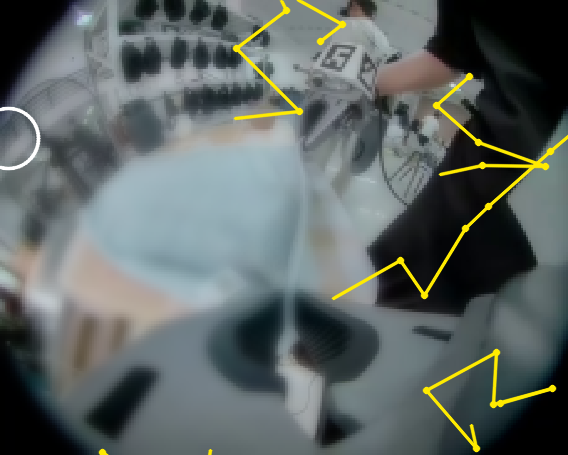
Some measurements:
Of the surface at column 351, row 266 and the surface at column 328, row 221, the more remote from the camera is the surface at column 328, row 221.
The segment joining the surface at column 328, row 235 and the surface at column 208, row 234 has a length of 15.0 centimeters.
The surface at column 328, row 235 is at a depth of 16.6 centimeters.
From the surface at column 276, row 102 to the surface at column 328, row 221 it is 210.1 centimeters.
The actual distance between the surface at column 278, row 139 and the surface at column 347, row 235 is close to 34.4 centimeters.
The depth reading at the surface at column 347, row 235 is 16.7 centimeters.
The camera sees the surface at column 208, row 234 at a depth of 15.0 centimeters.
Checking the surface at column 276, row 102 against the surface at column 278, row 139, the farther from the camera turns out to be the surface at column 276, row 102.
